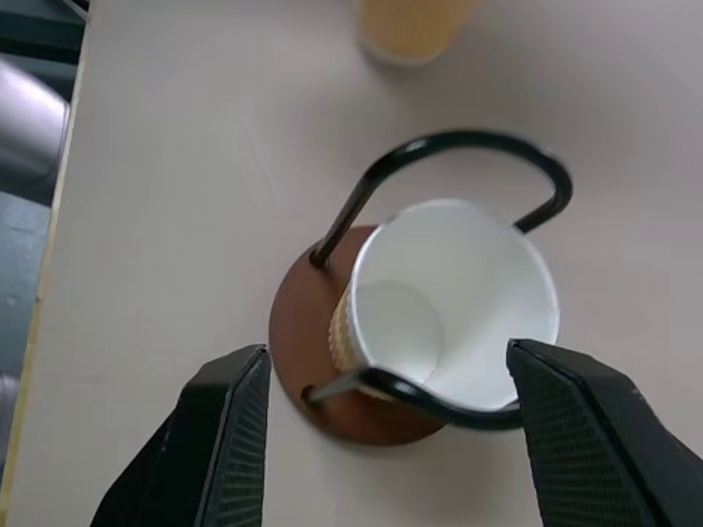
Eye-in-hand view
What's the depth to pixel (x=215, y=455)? 6.8 centimeters.
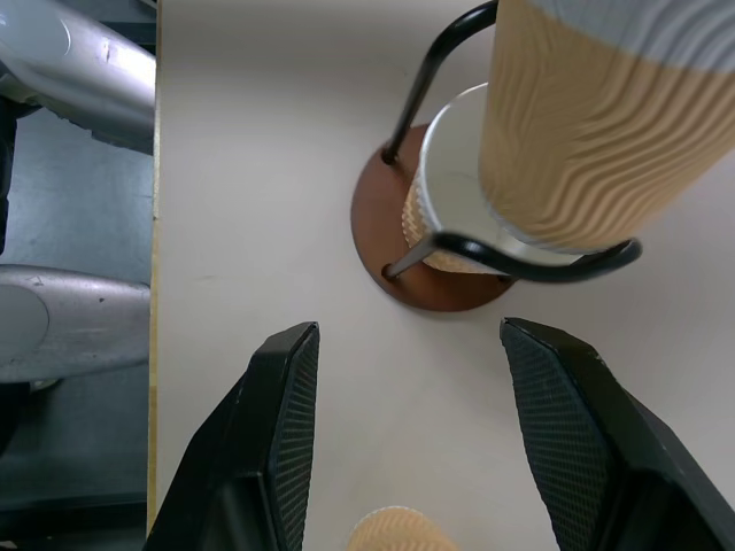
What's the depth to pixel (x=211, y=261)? 24.1 centimeters.
